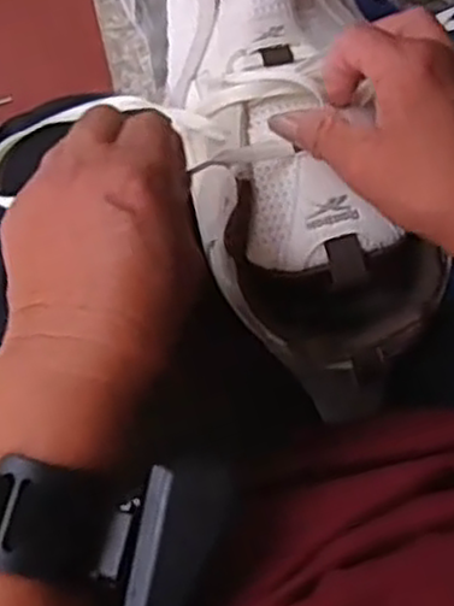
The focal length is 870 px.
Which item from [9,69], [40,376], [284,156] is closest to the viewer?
[40,376]

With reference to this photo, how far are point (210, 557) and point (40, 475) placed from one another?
6.6 centimetres

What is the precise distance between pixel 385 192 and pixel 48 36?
2.059 feet

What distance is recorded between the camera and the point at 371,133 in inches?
14.13

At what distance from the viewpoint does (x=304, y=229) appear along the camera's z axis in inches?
15.78

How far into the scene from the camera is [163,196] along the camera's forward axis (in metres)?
0.33

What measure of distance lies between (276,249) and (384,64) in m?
0.10

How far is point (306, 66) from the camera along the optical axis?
1.347ft

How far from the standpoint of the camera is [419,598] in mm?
294

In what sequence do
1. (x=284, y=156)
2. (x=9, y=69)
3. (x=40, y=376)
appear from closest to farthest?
1. (x=40, y=376)
2. (x=284, y=156)
3. (x=9, y=69)

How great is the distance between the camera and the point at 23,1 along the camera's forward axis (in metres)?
0.89

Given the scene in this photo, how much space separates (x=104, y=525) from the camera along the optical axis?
31.9cm

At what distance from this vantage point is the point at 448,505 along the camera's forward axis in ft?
1.05

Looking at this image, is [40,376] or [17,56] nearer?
[40,376]

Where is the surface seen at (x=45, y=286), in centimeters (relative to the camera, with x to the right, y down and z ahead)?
(-6.9, -0.7, 33.1)

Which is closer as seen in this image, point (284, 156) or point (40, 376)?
point (40, 376)

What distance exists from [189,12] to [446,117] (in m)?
0.18

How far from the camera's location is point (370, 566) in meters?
0.31

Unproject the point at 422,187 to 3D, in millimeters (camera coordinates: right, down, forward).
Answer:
(80, -48, 354)

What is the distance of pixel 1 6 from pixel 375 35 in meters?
0.64

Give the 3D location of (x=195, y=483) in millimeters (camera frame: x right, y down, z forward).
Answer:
(-11, 63, 316)

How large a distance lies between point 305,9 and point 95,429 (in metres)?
0.25
